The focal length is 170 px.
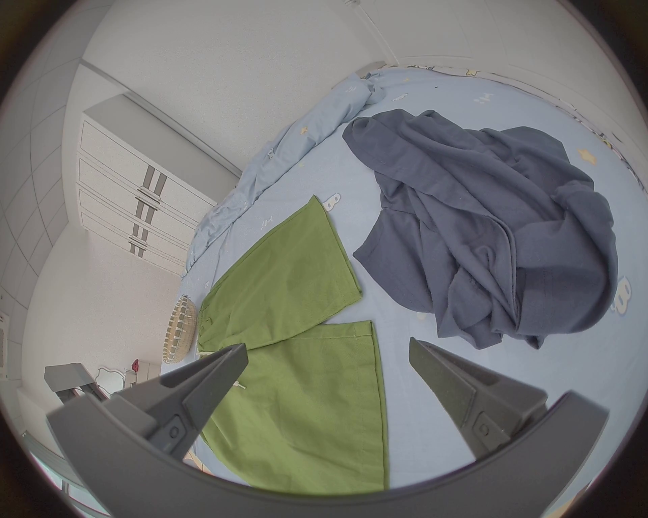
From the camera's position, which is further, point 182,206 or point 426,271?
point 182,206

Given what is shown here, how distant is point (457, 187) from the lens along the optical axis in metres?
0.160

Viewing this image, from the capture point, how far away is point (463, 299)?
0.383 feet

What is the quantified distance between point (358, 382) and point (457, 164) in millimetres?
271

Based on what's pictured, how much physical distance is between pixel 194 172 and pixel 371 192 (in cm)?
154.6

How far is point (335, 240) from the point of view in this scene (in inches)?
10.74

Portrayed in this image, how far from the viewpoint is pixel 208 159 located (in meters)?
1.317

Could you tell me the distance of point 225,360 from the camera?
0.067 m

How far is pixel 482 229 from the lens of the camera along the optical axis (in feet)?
0.401

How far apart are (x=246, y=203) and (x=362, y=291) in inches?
25.24

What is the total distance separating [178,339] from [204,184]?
1.287 metres

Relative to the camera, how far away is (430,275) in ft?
0.480

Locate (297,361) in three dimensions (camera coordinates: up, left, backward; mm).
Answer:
(-137, 35, -213)

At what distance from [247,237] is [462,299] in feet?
1.821

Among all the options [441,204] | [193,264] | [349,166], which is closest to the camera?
[441,204]

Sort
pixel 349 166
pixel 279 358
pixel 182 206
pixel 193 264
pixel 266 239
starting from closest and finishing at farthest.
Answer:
pixel 279 358
pixel 349 166
pixel 266 239
pixel 193 264
pixel 182 206

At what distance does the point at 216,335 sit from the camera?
0.357 m

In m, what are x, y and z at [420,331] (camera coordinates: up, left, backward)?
(-0.071, -0.096, -0.152)

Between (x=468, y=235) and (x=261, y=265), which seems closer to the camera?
(x=468, y=235)

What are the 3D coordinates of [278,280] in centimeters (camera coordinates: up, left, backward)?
(-3.5, 7.4, -28.5)

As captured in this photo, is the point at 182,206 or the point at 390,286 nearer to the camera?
the point at 390,286

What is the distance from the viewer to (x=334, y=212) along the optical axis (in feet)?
1.033

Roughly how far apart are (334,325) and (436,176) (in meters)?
0.228
